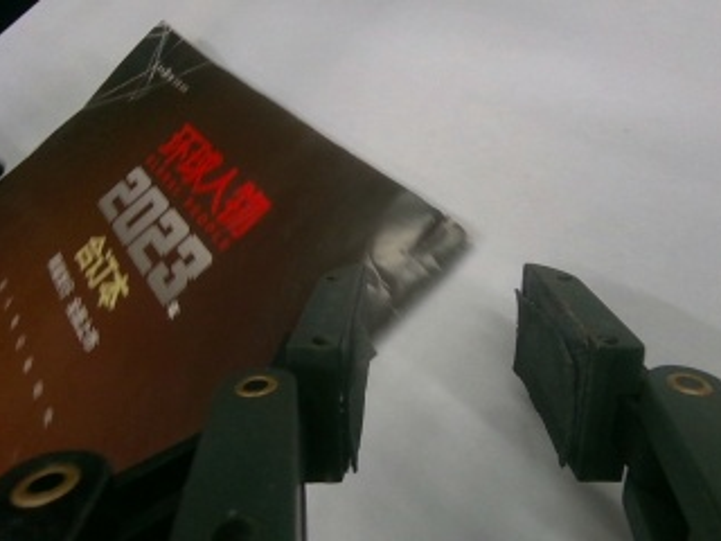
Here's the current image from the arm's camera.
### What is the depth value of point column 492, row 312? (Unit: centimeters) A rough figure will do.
roughly 13 centimeters

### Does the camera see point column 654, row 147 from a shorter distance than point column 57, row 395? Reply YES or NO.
YES

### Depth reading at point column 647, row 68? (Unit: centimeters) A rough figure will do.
roughly 14 centimeters

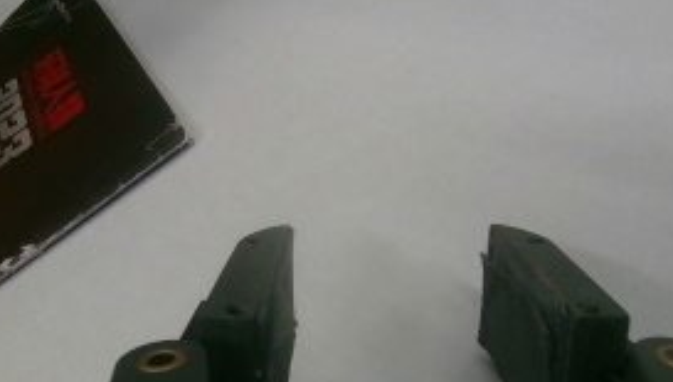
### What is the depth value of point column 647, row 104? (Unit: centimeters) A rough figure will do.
roughly 13 centimeters

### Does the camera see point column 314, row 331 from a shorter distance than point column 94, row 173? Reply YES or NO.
YES

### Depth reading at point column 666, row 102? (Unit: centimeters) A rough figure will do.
roughly 13 centimeters

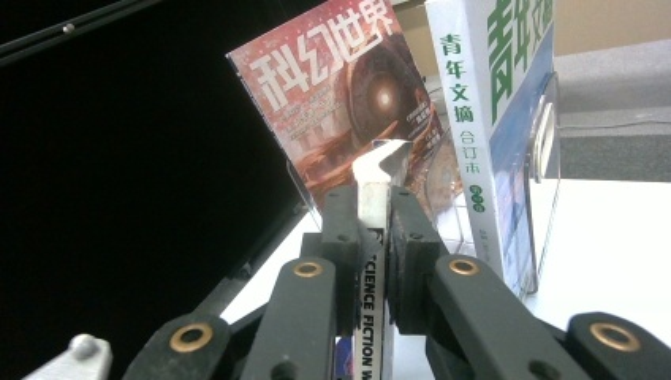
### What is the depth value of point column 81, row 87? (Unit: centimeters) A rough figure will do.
roughly 86 centimeters

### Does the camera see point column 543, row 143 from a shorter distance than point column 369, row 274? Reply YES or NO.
NO

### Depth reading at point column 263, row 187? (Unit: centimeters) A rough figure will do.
roughly 133 centimeters

